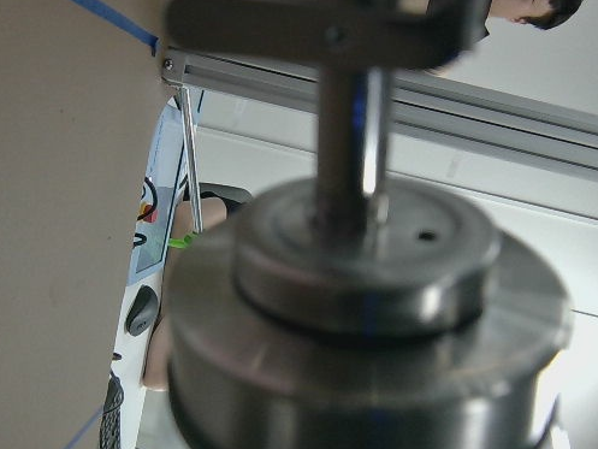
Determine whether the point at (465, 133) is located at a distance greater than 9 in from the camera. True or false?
True
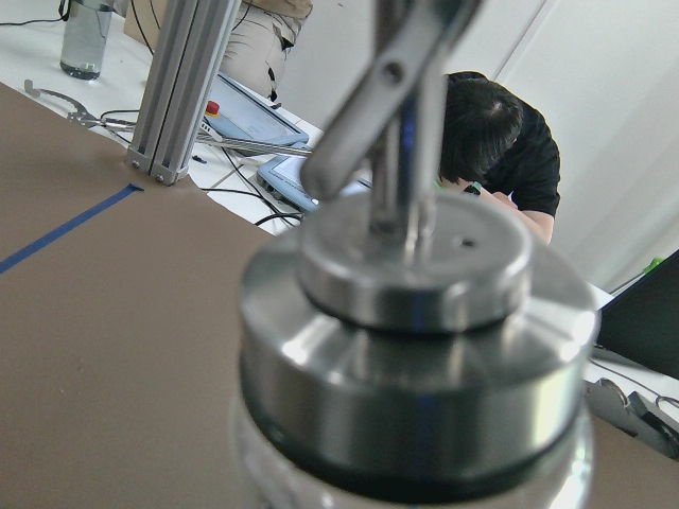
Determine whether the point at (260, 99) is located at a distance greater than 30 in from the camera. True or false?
True
